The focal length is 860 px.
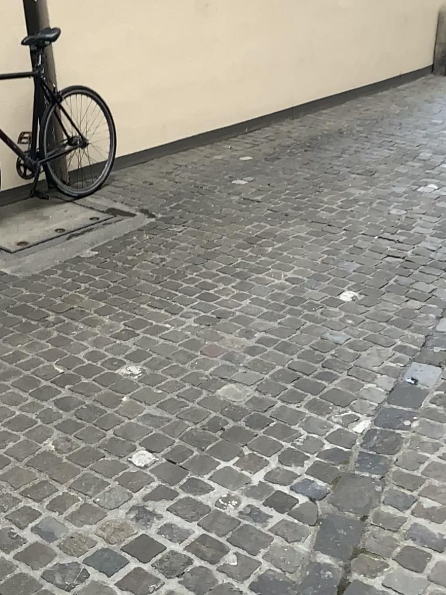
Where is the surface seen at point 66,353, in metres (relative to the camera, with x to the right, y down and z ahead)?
(-0.62, 0.22, 3.36)

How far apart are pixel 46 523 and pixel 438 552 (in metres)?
1.05

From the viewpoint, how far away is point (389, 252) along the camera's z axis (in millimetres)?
4366

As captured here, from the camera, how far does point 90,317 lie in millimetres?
3675

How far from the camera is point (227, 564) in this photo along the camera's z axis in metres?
2.25

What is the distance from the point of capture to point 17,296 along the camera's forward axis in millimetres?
3864

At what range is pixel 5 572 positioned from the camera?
2.19 metres

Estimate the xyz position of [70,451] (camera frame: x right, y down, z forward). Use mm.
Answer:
(-487, 488, 2734)

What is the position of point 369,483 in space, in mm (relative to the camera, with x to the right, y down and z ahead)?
(429, 545, 2584)

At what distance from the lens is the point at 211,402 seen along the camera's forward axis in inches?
119

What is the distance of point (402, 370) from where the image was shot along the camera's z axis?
3.26 m

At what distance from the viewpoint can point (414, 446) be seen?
109 inches

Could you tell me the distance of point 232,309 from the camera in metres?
3.75

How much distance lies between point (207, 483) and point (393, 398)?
825 millimetres
